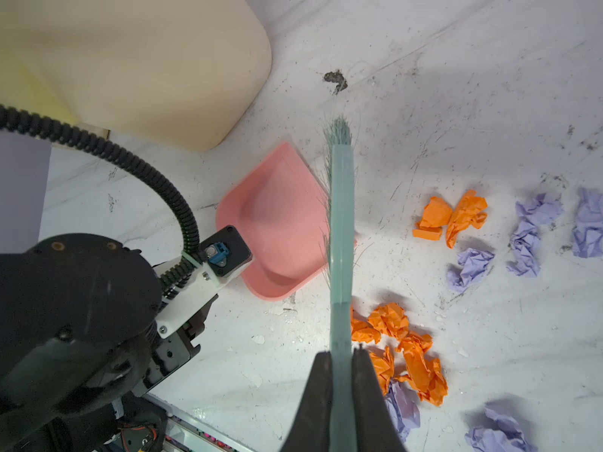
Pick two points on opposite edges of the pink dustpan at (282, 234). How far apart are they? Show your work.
True size ~ 14.7 cm
Opposite edges: (243, 179), (313, 277)
Apparent size = sqrt((313 - 243)**2 + (277 - 179)**2) = 120 px
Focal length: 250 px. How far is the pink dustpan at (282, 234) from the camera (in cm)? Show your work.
Depth = focal length * true size / apparent size = 250 * 14.7 / 120 = 30.6 cm
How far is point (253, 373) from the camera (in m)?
0.317
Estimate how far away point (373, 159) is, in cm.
28.4
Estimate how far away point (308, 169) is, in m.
0.307
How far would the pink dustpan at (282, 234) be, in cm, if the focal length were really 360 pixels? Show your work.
Depth = focal length * true size / apparent size = 360 * 14.7 / 120 = 44.1 cm
